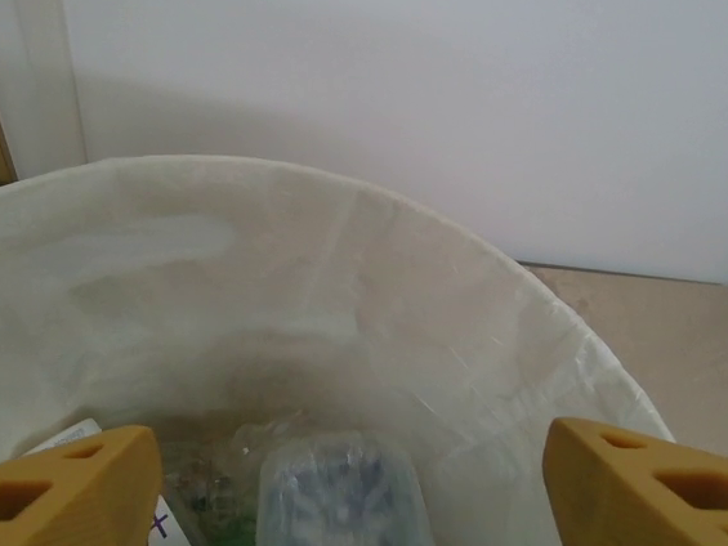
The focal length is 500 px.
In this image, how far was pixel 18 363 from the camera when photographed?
7.15 inches

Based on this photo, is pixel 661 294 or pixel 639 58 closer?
pixel 639 58

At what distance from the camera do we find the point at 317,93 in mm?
407

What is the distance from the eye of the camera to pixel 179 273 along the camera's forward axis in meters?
0.203

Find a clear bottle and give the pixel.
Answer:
(345, 510)

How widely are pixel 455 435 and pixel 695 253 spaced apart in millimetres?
588

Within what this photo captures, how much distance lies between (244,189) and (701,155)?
519mm

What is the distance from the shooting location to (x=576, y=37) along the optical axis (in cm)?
38.7

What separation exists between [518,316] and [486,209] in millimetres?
377

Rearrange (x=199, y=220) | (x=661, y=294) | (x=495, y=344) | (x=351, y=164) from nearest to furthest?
(x=199, y=220) < (x=495, y=344) < (x=351, y=164) < (x=661, y=294)

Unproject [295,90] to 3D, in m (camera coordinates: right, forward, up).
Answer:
(-0.056, 0.403, 0.148)

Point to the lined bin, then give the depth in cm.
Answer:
(325, 278), 22.0 cm

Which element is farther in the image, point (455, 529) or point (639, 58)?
point (639, 58)

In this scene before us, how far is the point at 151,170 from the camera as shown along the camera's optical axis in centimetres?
16.0

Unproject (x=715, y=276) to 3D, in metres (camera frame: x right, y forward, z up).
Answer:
(0.500, 0.727, -0.004)

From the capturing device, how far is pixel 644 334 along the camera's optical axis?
24.97 inches

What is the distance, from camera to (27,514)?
6.2 centimetres

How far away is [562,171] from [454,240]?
0.375 meters

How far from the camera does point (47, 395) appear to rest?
0.208 meters
